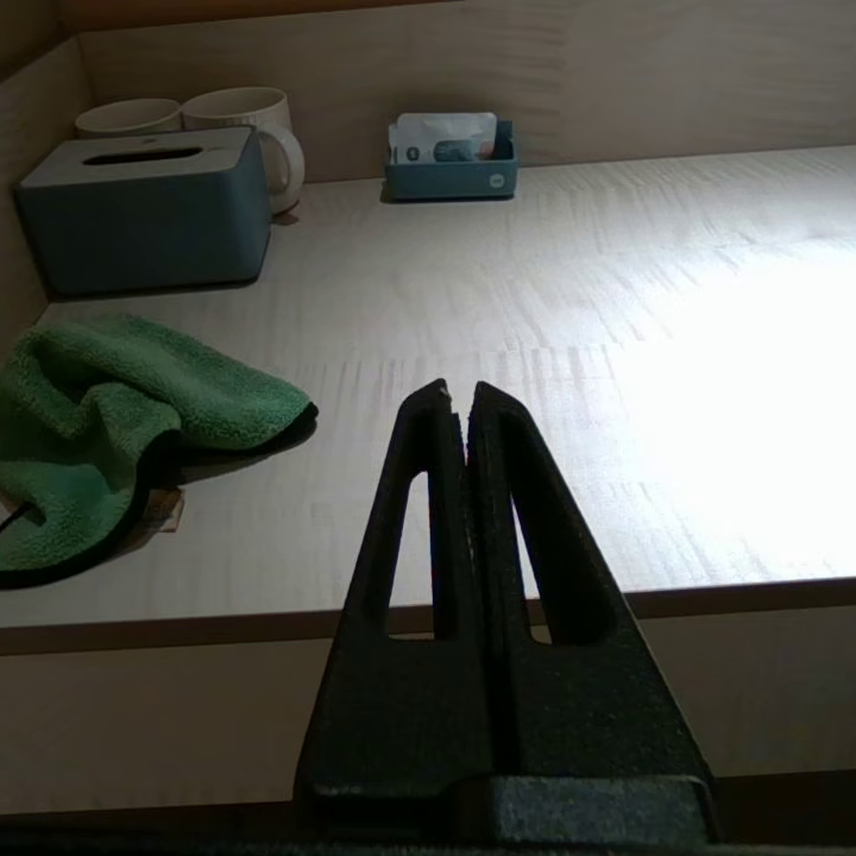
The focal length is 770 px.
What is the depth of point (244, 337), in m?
0.53
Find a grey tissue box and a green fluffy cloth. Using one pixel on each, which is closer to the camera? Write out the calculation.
Grey tissue box: at (143, 206), depth: about 54.5 cm
Green fluffy cloth: at (117, 400), depth: about 39.2 cm
Compare the depths: 39.2 < 54.5
Closer: green fluffy cloth
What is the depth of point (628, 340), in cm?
49.6
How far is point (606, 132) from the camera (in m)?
0.73
